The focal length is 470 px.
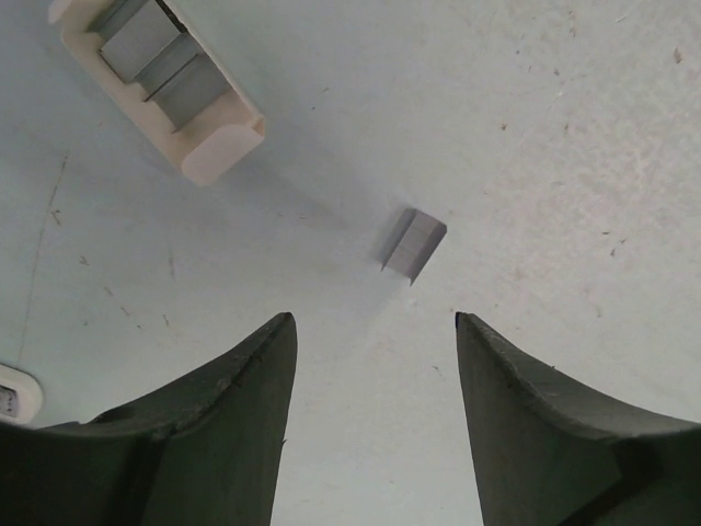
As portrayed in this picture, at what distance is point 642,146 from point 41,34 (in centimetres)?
19.9

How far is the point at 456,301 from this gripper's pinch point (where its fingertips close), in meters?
0.047

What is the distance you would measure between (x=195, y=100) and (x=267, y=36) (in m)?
0.032

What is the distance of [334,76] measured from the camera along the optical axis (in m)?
0.151

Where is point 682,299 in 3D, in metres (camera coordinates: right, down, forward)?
(0.124, 0.014, 0.167)

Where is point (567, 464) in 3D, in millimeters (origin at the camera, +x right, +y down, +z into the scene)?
(28, 26, 59)

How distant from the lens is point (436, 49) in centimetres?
14.3

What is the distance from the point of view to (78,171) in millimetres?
181

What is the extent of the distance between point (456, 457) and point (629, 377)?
0.087 meters

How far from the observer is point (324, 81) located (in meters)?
0.152

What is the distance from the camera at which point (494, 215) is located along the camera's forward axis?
16.4cm

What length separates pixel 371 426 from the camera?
0.220 m

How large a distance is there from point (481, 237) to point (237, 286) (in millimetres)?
99

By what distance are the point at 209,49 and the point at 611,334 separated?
0.583ft

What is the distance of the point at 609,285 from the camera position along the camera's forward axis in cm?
16.9

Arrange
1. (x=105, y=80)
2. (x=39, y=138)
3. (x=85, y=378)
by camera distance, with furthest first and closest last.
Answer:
(x=85, y=378) → (x=39, y=138) → (x=105, y=80)

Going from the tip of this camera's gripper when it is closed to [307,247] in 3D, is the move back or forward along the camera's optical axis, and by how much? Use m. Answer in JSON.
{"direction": "forward", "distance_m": 0.032}

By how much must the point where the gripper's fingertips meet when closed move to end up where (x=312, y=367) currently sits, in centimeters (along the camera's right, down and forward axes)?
(-2.4, 2.8, 6.0)

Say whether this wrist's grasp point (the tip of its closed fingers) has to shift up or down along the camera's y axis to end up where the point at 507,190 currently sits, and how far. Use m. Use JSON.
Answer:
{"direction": "up", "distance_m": 0.043}

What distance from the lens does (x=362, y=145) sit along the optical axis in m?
0.160

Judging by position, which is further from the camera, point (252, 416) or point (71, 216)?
point (71, 216)

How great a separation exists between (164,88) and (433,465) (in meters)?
0.198

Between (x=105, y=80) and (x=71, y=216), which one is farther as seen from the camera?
(x=71, y=216)

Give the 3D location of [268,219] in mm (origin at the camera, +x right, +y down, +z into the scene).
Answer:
(-30, -16, 178)

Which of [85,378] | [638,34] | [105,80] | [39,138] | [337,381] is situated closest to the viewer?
[638,34]

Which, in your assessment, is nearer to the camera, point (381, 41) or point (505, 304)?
point (381, 41)

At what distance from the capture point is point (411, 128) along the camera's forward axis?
15.5 cm
